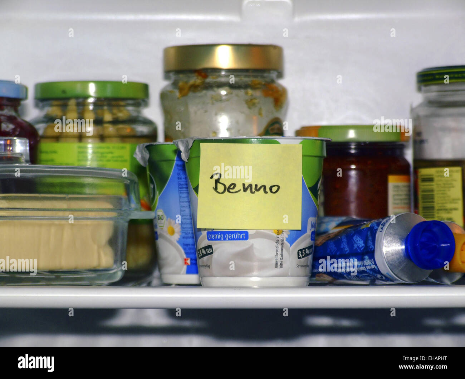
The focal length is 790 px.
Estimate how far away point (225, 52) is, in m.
0.460
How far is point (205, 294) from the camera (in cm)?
39.4
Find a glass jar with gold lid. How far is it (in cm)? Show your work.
Position in the image: (223, 91)
Edges: (161, 92), (285, 89)
Apparent size = √((285 - 161)² + (92 - 89)²) = 124 px
Actual size ≈ 7.4 cm
Distance = focal length × actual size / apparent size = 790 × 7.4 / 124 = 47.1 cm
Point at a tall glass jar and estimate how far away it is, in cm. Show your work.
Position in the image: (101, 142)
Edges: (71, 82), (152, 271)
Apparent size = √((152 - 71)² + (271 - 82)²) = 206 px
Actual size ≈ 12.4 cm
Distance = focal length × actual size / apparent size = 790 × 12.4 / 206 = 47.6 cm
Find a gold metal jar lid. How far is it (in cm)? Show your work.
Position in the image: (223, 57)
Edges: (163, 57), (282, 57)
Apparent size = 282 - 163 = 119 px
Actual size ≈ 7.0 cm
Distance = focal length × actual size / apparent size = 790 × 7.0 / 119 = 46.5 cm
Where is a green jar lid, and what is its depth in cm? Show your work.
Position in the image: (91, 90)
Edges: (34, 89), (148, 90)
Apparent size = √((148 - 34)² + (90 - 89)²) = 114 px
Actual size ≈ 6.8 cm
Distance = focal length × actual size / apparent size = 790 × 6.8 / 114 = 47.1 cm
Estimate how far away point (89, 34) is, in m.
0.546
